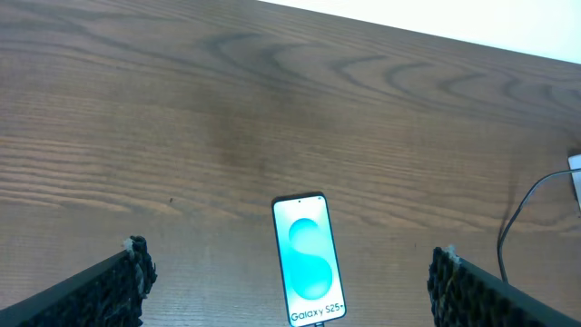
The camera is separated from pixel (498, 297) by 7 centimetres.
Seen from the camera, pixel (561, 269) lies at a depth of 46 centimetres.
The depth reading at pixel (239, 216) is 39 centimetres.
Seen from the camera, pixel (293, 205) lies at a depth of 39 centimetres.
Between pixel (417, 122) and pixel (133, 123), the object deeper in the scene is pixel (417, 122).
